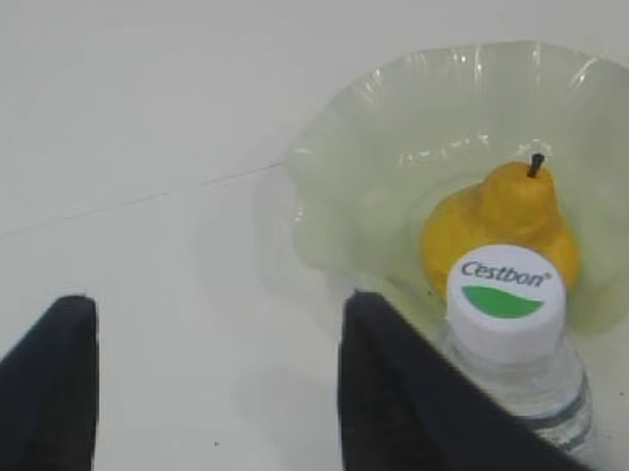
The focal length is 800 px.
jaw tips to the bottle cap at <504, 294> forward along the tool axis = 3.8 in
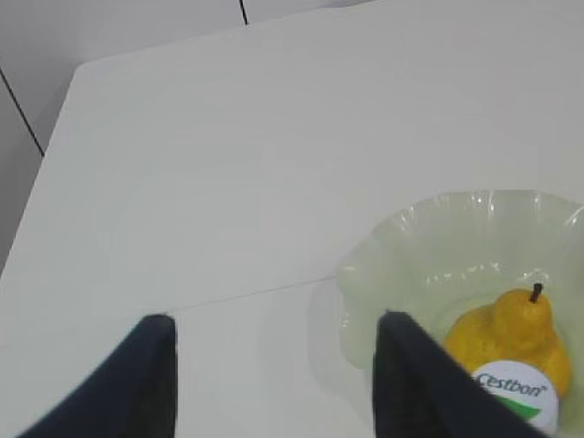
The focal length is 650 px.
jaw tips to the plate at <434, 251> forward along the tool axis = 14.4 in
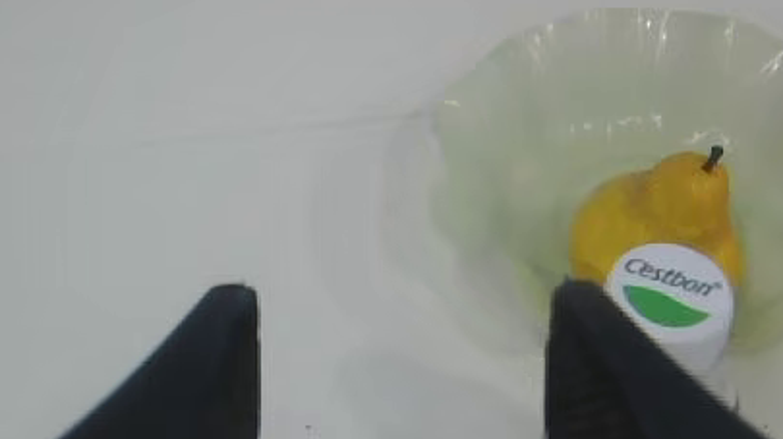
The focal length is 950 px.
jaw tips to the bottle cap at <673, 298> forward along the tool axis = 4.4 in
